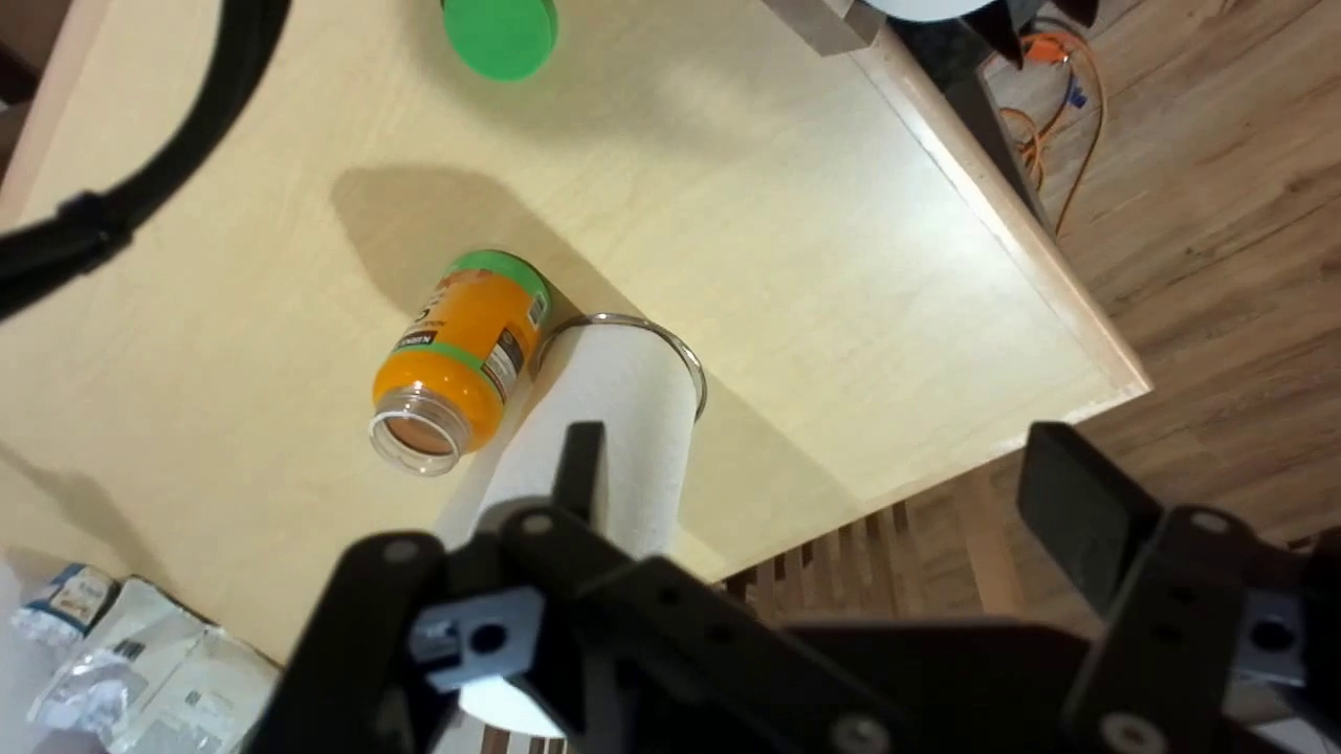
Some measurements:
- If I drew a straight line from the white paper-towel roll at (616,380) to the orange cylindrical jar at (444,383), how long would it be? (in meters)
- Approximately 0.130 m.
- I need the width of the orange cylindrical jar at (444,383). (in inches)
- Approximately 3.2 in.
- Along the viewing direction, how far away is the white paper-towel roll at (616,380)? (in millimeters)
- Approximately 579 mm.
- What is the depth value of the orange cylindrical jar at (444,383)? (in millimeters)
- Approximately 504 mm.
